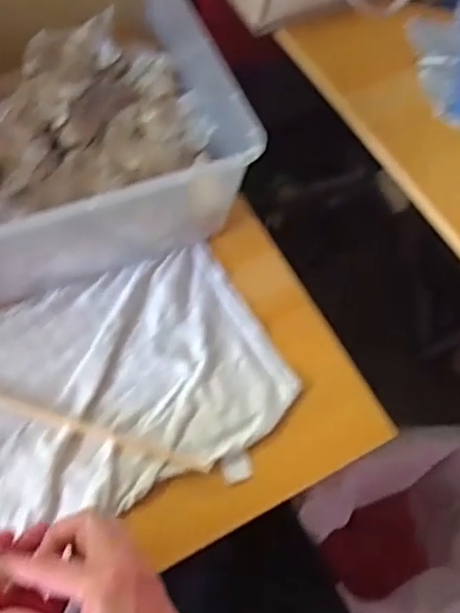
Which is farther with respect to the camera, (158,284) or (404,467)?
(404,467)

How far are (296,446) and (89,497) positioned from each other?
171mm

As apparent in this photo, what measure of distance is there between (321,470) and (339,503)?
25.9 cm

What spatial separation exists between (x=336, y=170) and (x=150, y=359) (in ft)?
2.726

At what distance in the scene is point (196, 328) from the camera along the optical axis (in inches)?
22.26

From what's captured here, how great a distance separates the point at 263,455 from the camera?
1.704 ft

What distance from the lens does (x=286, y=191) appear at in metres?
1.233

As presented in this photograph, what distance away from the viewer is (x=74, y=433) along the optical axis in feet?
1.711

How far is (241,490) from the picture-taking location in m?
0.507

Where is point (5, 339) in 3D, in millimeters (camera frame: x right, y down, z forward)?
(-205, 28, 560)

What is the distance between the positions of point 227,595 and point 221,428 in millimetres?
129

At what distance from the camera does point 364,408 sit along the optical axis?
543mm

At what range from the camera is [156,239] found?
0.586m

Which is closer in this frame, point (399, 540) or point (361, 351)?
point (399, 540)

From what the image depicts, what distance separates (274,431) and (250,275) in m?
0.148

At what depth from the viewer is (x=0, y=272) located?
529 millimetres

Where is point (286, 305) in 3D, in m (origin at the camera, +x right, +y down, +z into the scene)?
(0.053, -0.004, 0.577)

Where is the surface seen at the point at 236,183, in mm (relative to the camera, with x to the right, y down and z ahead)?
(6, -112, 533)

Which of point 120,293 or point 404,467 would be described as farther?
point 404,467

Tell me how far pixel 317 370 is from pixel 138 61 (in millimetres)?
379

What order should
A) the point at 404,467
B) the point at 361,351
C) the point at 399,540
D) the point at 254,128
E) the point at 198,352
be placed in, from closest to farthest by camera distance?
1. the point at 254,128
2. the point at 198,352
3. the point at 404,467
4. the point at 399,540
5. the point at 361,351

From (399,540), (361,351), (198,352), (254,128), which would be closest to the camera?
(254,128)

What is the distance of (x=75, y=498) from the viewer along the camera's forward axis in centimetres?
50.0
